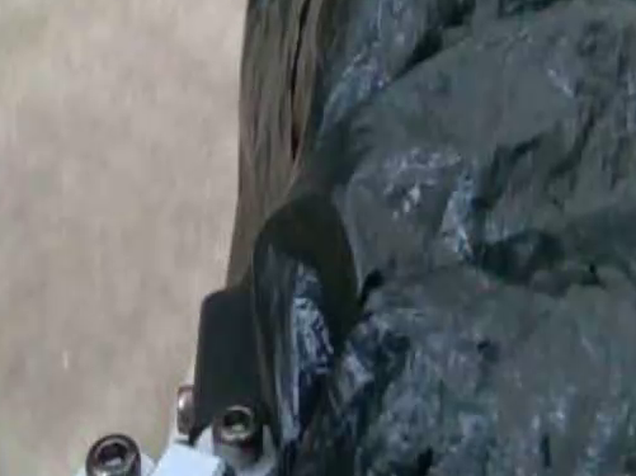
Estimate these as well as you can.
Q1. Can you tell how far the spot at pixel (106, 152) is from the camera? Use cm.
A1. It's about 40.9 cm away.

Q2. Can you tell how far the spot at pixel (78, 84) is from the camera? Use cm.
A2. It's about 42.1 cm away.

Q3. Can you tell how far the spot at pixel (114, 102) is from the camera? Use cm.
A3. It's about 42.8 cm away.

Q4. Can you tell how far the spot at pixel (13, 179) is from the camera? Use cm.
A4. It's about 37.3 cm away.

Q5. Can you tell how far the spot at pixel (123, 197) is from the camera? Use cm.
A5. It's about 40.1 cm away.

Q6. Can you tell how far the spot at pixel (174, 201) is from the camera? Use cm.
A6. It's about 41.7 cm away.

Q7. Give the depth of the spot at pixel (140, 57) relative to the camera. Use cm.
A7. 45.2 cm or so.

